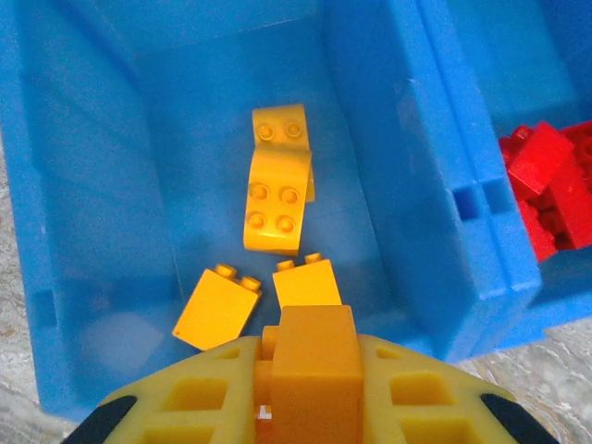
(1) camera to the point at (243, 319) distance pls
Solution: 189 millimetres
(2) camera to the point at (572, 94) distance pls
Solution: 237 millimetres
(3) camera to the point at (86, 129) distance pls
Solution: 163 millimetres
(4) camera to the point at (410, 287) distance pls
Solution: 181 millimetres
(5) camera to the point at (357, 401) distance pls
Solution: 71 millimetres
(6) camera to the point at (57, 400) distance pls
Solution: 113 millimetres
